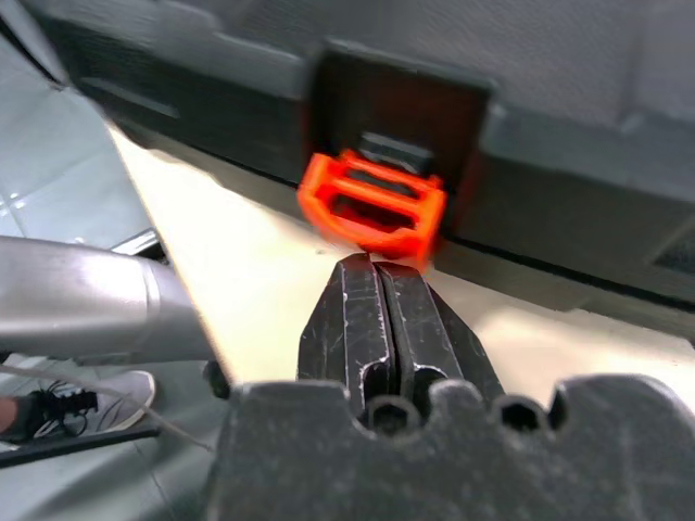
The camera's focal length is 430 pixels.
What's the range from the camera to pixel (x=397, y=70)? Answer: Maybe 2.9 in.
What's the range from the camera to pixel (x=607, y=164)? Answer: Maybe 2.7 in.
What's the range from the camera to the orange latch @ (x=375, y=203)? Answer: Maybe 3.3 in.
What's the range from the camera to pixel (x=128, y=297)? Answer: Maybe 13.6 in.
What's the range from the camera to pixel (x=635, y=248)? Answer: Maybe 3.1 in.
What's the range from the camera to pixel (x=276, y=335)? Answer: Maybe 5.4 in.
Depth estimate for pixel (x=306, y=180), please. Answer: About 3.2 in.
